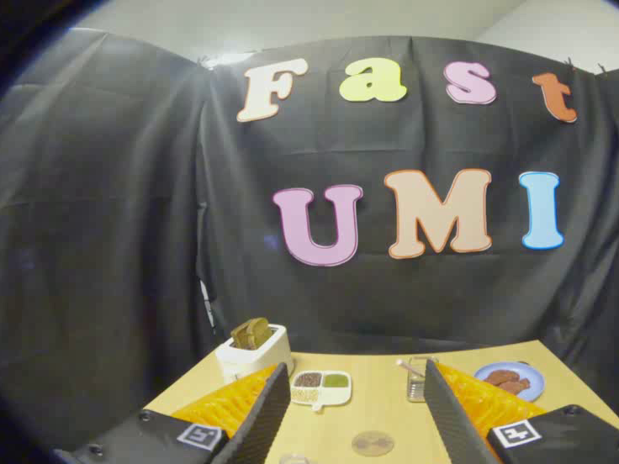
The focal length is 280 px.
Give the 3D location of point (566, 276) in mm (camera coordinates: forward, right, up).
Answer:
(657, 912, -161)

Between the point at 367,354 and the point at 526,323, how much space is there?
60.6 centimetres

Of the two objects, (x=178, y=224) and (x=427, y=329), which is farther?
(x=178, y=224)

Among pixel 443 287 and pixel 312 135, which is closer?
pixel 443 287

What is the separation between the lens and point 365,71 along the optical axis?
34.14 inches

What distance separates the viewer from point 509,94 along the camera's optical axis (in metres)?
0.721

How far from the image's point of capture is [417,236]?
32.57 inches

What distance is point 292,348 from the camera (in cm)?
96.8

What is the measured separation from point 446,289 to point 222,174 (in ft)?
3.079

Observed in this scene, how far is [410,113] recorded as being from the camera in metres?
0.818

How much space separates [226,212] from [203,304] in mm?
418

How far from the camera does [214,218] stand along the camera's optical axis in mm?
1001

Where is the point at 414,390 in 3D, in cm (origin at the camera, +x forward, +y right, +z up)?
(49.3, 22.2, -41.3)

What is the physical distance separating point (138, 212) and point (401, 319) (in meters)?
1.020

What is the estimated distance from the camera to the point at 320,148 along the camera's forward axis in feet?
2.979

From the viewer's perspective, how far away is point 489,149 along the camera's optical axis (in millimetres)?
756

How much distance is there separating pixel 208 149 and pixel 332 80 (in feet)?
1.852

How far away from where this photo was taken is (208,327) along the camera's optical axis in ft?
3.267

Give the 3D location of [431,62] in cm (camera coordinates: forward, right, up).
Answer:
(79.8, 41.5, 78.0)

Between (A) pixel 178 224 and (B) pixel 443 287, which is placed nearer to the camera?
(B) pixel 443 287

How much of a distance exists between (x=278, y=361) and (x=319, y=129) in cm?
84.1
